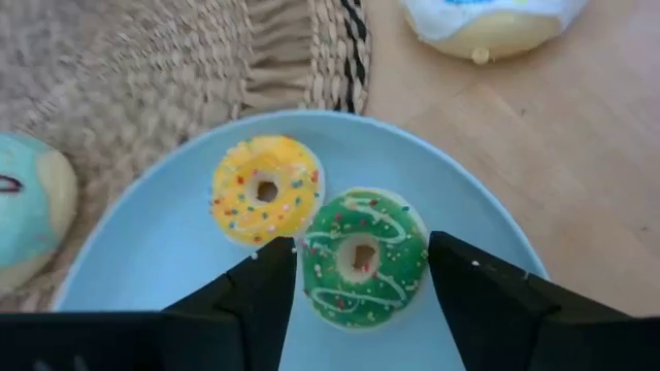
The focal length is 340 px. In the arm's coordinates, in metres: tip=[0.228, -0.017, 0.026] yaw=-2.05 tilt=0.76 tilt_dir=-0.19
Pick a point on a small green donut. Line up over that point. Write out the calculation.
Small green donut: at (360, 256)
Where the gripper would land: (366, 248)
Offset right in the image ≈ -0.002 m
Offset up in the image ≈ -0.002 m
Image right, in the arm's axes = (cos(yaw), sin(yaw)) = (cos(-2.05), sin(-2.05)) = (-0.461, -0.887)
Image up, in the arm's axes = (-sin(yaw), cos(yaw)) = (0.887, -0.461)
Move = offset right × image right + offset up × image up = -0.002 × (-0.461, -0.887) + (-0.002) × (0.887, -0.461) = (-0.001, 0.003) m
Goal = tip + move = (0.228, -0.017) + (-0.001, 0.003) = (0.227, -0.014) m
Length of the move = √((-0.001)² + 0.003²) = 0.003 m
Lined up already (within 0.02 m)? 0.003 < 0.02, so yes
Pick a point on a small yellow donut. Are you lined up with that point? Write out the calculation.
Small yellow donut: at (266, 191)
Where the gripper would land: (366, 248)
Offset right in the image ≈ -0.039 m
Offset up in the image ≈ 0.025 m
Image right, in the arm's axes = (cos(yaw), sin(yaw)) = (cos(-2.05), sin(-2.05)) = (-0.461, -0.887)
Image up, in the arm's axes = (-sin(yaw), cos(yaw)) = (0.887, -0.461)
Move = offset right × image right + offset up × image up = -0.039 × (-0.461, -0.887) + 0.025 × (0.887, -0.461) = (0.040, 0.023) m
Goal = tip + move = (0.228, -0.017) + (0.040, 0.023) = (0.268, 0.006) m
Length of the move = √(0.040² + 0.023²) = 0.046 m
Lined up (within 0.02 m)? 0.046 ≥ 0.02, so no
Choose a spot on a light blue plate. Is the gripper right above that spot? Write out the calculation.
Light blue plate: at (155, 257)
Where the gripper would land: (366, 248)
Offset right in the image ≈ -0.093 m
Offset up in the image ≈ 0.003 m
Image right, in the arm's axes = (cos(yaw), sin(yaw)) = (cos(-2.05), sin(-2.05)) = (-0.461, -0.887)
Image up, in the arm's axes = (-sin(yaw), cos(yaw)) = (0.887, -0.461)
Move = offset right × image right + offset up × image up = -0.093 × (-0.461, -0.887) + 0.003 × (0.887, -0.461) = (0.046, 0.081) m
Goal = tip + move = (0.228, -0.017) + (0.046, 0.081) = (0.274, 0.064) m
Length of the move = √(0.046² + 0.081²) = 0.093 m
Lined up (within 0.02 m)? 0.093 ≥ 0.02, so no
